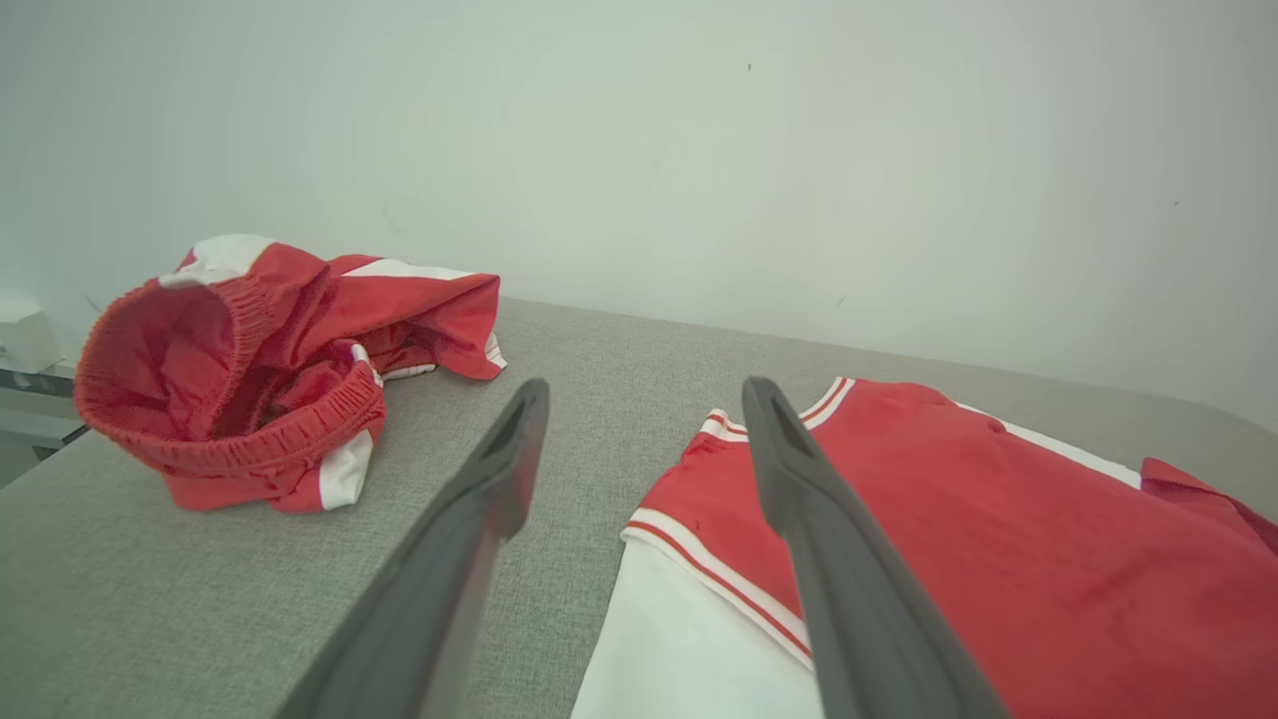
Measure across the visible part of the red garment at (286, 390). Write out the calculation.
True span: about 12.2 cm
Edge pixels: (269, 500), (309, 255)
Apparent span = sqrt((309 - 269)^2 + (500 - 255)^2) = 248 px
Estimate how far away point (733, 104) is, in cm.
52.0
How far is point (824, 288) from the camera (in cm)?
61.4
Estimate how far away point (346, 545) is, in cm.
21.1
